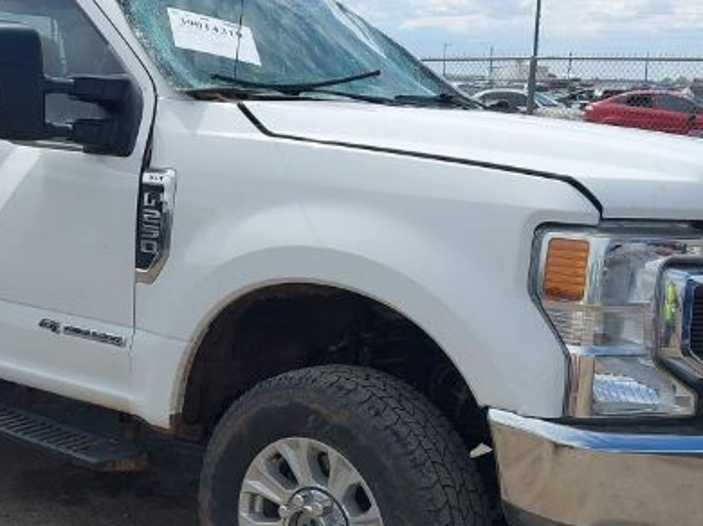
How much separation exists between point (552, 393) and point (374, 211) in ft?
2.15

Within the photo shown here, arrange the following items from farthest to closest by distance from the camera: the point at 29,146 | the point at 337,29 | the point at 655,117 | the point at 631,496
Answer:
the point at 655,117 > the point at 337,29 > the point at 29,146 > the point at 631,496

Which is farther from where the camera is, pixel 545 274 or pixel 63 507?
pixel 63 507

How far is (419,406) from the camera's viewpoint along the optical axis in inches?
124

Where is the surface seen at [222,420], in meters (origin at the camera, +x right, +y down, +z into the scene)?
(-0.37, 0.45, 3.47)

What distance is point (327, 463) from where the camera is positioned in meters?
3.27

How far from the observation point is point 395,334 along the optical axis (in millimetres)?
3564

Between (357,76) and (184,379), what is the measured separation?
1.29m

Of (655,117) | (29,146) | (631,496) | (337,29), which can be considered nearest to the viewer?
(631,496)

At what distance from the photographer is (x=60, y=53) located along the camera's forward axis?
400cm

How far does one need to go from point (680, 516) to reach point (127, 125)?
1891 mm

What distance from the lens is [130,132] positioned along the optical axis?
3.60 m

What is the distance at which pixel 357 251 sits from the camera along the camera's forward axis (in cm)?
312

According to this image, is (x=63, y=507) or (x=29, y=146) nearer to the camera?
(x=29, y=146)

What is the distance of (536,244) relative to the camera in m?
2.88

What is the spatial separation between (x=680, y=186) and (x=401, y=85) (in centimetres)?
160

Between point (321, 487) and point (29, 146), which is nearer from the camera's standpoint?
point (321, 487)

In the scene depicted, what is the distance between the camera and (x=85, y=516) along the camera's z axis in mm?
4495

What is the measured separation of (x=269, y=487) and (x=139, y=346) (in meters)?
0.62

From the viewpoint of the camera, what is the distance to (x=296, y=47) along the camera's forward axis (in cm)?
417

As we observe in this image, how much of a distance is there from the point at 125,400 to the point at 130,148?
0.77 m

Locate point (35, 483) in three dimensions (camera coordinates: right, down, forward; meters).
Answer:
(-1.28, 0.90, 4.80)

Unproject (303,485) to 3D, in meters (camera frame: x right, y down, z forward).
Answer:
(-0.13, 0.61, 3.28)
